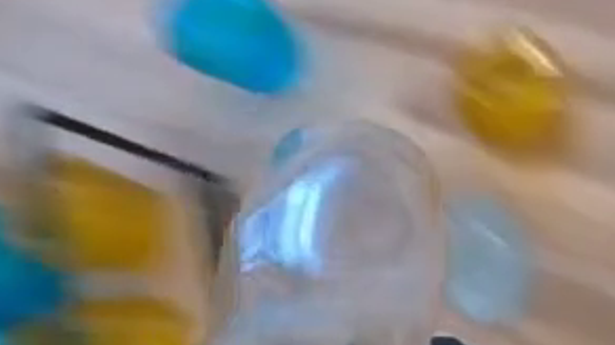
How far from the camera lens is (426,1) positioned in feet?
1.563

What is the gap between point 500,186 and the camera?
1.403ft

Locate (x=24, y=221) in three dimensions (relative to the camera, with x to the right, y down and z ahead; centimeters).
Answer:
(-16.6, 3.0, 40.7)

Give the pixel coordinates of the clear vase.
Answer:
(325, 299)

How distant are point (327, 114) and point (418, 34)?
8.2 cm

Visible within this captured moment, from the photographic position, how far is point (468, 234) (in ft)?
1.407

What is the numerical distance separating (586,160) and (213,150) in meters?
0.268

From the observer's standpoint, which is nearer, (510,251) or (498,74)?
(498,74)

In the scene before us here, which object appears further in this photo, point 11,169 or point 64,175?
point 11,169

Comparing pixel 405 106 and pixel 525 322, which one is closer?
pixel 525 322

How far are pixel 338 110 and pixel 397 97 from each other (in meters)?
0.044

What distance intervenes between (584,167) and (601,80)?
5.3 cm

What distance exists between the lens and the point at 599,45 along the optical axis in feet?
1.375

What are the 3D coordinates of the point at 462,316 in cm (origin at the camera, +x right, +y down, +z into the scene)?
(9.8, 9.1, 41.9)

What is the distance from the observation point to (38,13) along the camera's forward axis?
64.5 cm

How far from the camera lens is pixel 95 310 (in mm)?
414

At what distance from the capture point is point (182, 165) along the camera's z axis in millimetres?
497

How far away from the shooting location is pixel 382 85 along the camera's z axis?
0.478 m
